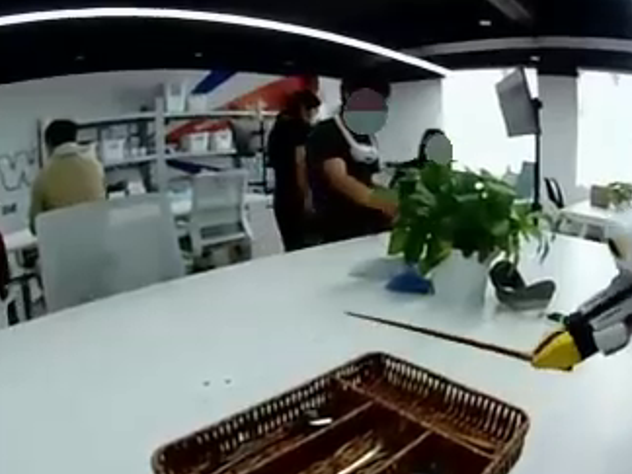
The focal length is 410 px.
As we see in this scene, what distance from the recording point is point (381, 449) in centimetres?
41.6

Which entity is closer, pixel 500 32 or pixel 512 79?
pixel 512 79

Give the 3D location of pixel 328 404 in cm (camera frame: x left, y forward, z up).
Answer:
(-1.7, 49.7, -21.4)

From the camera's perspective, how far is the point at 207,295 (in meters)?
0.97

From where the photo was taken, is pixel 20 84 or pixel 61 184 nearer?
pixel 61 184

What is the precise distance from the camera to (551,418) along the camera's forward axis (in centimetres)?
45.3

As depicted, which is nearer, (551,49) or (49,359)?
(49,359)

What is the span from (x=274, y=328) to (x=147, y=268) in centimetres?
62.3

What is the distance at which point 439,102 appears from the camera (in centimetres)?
580.6

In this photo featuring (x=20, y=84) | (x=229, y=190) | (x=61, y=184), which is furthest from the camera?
(x=20, y=84)

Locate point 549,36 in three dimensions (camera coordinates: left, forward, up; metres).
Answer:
(-2.656, 3.832, 2.460)

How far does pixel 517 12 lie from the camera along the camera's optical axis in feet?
11.54

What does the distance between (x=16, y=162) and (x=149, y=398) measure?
4481 millimetres

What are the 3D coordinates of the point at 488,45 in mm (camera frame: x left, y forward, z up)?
(-2109, 4433, 2463)

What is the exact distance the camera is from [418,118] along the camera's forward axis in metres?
6.06

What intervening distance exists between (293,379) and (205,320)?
1.014ft

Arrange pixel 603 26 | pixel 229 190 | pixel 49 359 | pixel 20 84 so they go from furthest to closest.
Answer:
pixel 20 84 > pixel 603 26 > pixel 229 190 > pixel 49 359

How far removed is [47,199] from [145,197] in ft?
3.32

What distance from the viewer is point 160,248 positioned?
1.24 metres

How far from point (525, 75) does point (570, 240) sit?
0.86 meters

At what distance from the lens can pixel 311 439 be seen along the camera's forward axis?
1.288 ft

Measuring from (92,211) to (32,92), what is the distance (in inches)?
153.94

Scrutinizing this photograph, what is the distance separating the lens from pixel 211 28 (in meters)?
4.27
